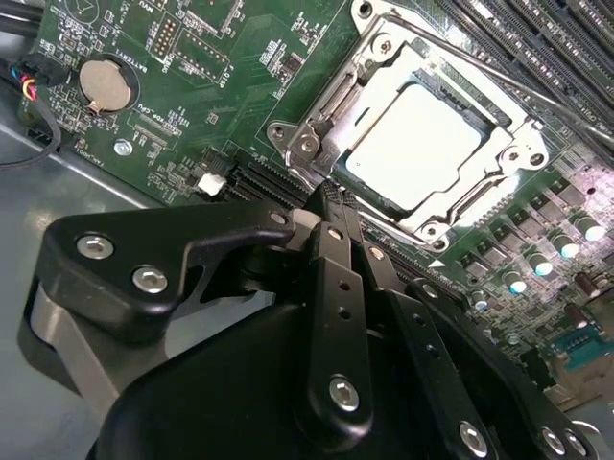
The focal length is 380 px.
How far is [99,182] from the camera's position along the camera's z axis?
0.560 feet

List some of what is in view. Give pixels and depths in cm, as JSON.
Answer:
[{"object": "pale silver square cpu", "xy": [414, 146], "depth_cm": 15.1}, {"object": "lowered silvery metal cpu cover", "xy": [484, 91], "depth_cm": 14.4}]

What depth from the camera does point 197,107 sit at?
15.6cm

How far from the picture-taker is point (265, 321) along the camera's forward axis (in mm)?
80

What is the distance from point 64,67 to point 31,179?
0.154 feet

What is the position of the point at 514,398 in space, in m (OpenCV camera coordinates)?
(0.047, 0.038, 0.084)

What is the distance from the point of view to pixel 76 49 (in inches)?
5.76

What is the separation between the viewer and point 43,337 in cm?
7.3

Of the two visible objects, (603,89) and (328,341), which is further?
(603,89)

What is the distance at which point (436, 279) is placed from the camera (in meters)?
0.197

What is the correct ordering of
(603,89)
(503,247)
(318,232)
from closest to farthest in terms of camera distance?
(318,232) → (603,89) → (503,247)

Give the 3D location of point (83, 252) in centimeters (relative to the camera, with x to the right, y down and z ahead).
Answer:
(-4.0, 0.4, 6.8)

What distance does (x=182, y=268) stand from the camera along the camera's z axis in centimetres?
7.6

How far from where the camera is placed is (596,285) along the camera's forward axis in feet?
0.604

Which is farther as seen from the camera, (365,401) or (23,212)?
(23,212)

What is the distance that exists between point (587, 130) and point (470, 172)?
46mm

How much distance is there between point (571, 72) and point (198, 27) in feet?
0.453

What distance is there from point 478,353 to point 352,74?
10.2cm
